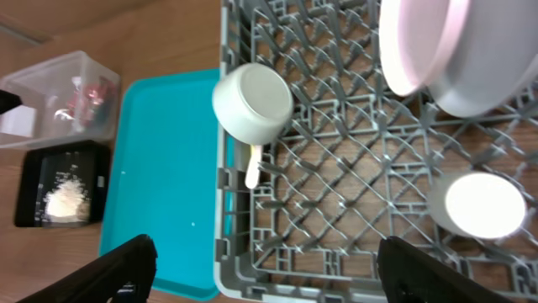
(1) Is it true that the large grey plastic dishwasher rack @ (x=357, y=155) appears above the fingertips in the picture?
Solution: yes
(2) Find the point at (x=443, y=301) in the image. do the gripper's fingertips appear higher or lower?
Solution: higher
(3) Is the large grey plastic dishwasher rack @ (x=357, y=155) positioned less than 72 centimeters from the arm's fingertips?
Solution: yes
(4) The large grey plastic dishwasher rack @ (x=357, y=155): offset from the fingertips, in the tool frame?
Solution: 13.1 centimeters right, 10.0 centimeters down, 28.8 centimeters forward
